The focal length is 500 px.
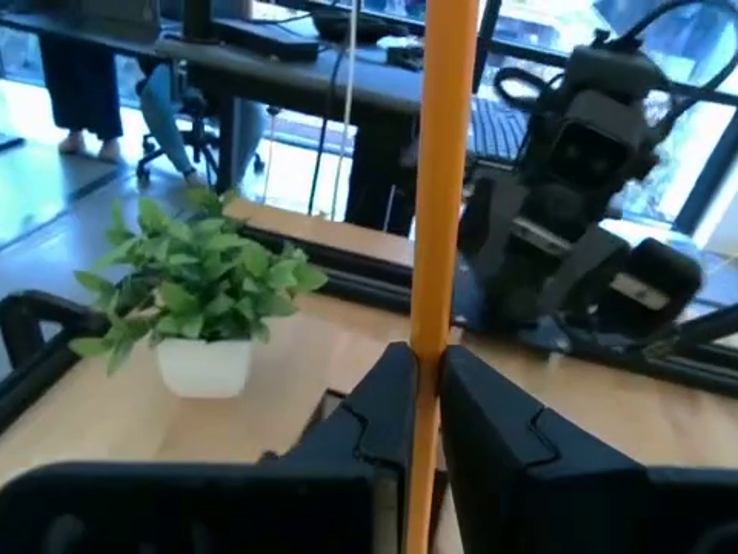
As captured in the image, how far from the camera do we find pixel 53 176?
8.627 ft

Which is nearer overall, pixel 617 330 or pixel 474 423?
pixel 474 423

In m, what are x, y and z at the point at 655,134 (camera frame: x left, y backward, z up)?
(-0.180, -0.306, 0.089)

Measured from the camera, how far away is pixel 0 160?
2.638m

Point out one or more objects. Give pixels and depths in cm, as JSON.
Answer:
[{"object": "wooden pencil", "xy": [440, 183], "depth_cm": 9.2}]

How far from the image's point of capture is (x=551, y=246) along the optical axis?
328 millimetres

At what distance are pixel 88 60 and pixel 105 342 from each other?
2.663 metres

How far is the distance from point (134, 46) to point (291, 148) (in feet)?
4.684

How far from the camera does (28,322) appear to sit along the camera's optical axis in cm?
41.9

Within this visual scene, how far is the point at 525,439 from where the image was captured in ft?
0.210

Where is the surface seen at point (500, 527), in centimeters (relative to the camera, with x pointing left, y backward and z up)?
(-1.8, -6.6, -3.4)

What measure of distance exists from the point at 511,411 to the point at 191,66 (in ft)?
2.933

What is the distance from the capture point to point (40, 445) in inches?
13.46

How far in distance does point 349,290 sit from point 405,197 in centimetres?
35.2

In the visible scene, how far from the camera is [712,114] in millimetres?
2938

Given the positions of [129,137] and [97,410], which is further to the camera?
[129,137]

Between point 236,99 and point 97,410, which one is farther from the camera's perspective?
point 236,99

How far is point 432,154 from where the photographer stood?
8.9 cm
